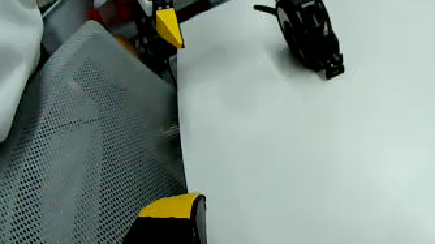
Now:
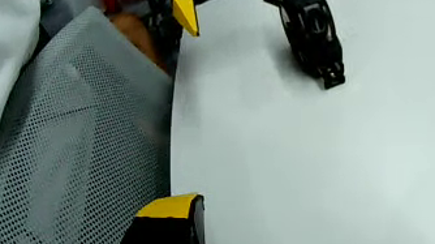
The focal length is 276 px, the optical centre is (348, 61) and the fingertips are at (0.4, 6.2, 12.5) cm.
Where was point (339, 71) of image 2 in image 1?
[338, 62]
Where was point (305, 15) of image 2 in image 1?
[303, 11]
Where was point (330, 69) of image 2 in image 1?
[329, 61]
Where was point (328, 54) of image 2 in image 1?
[327, 46]
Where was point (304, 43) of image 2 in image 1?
[303, 39]
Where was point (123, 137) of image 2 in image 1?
[129, 147]
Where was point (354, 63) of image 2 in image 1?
[351, 56]
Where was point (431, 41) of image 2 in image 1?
[419, 29]
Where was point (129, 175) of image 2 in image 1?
[141, 183]
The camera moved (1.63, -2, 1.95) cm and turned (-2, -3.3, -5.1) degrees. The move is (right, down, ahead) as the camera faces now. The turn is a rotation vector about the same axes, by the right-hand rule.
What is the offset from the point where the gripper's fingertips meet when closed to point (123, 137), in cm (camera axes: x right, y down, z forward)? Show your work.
Match in image 1: (129, 147)
Lens distortion: too large to triangulate
Estimated depth: about 21.6 cm
Right of the camera: about -24.4 cm
Down from the camera: about 8.3 cm
From the fingertips = (right, down, depth) - fingertips = (-24.4, 8.3, 21.6) - (0.4, 6.2, 12.5) = (-24.8, 2.1, 9.1) cm
Between the fingers? no
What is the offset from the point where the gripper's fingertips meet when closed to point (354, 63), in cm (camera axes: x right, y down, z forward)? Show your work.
Match in image 1: (351, 56)
Lens distortion: small
Without the rotation = (351, 56) rotated by (2, 3.3, 5.1) degrees = (368, 47)
Parallax in y = 47 - 63 = -16 px
Pixels from centre = 47 - 61 = -14 px
Depth = (focal length * move down - pixels from centre * move ahead) / parallax = (276 * (-2) - (-14) * 1.95) / (-16) = (-552 - (-27.3)) / (-16) = -524.7 / (-16) = 32.8 cm
Right of the camera = (x - centre x) * depth / focal length = (354 - 348) * 32.8 / 276 = 0.7 cm
Down from the camera = (y - centre y) * depth / focal length = (63 - 61) * 32.8 / 276 = 0.2 cm
From the fingertips = (right, down, depth) - fingertips = (0.7, 0.2, 32.8) - (0.4, 6.2, 12.5) = (0.3, -6.0, 20.3) cm
Between the fingers? no
